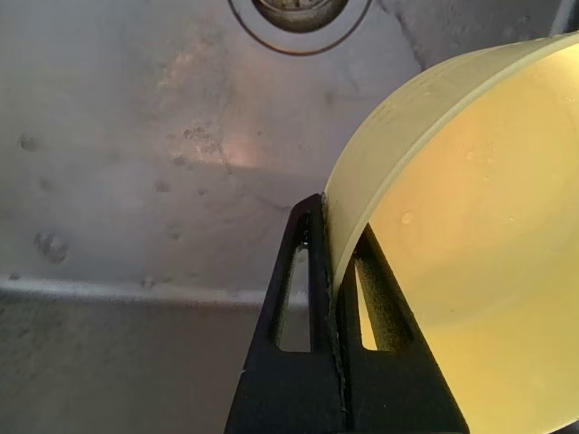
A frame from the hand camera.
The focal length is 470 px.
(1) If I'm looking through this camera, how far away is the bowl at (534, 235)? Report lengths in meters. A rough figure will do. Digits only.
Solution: 0.19
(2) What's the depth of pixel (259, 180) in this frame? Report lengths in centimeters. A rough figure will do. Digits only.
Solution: 37
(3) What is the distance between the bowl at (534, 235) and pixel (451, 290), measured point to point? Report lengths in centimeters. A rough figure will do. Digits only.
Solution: 4
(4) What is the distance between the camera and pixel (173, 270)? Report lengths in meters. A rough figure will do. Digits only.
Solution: 0.37
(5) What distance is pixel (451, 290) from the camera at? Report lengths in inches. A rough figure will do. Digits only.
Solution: 8
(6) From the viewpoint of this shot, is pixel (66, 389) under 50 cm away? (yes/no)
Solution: yes
